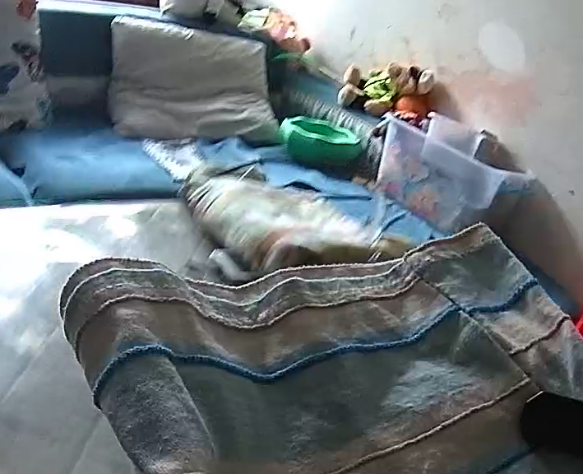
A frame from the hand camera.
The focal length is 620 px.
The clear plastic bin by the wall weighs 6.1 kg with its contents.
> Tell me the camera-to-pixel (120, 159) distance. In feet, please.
Approx. 5.4 ft.
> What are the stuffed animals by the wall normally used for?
Play
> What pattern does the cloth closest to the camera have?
It has wavy stripes in muted colours, with raised lines that include a blue one.
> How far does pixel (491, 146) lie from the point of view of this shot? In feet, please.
Approx. 5.9 ft.
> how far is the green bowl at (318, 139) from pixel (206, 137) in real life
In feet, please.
Approx. 1.2 ft.
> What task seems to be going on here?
Someone or something seems to be handling a striped cloth, perhaps to fold or move it.
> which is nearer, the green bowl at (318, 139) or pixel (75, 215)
Pixel (75, 215).
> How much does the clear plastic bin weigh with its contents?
The clear plastic bin weighs 6.1 kg with its contents.
